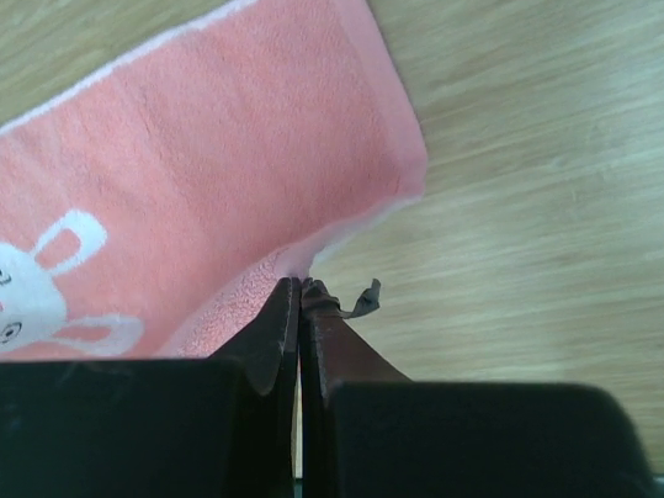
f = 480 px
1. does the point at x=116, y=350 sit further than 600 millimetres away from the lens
No
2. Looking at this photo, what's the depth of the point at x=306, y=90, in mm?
231 millimetres
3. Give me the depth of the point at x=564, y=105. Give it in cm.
20.5 centimetres
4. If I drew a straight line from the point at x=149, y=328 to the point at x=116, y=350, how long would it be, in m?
0.030 metres
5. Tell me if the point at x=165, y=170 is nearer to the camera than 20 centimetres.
No
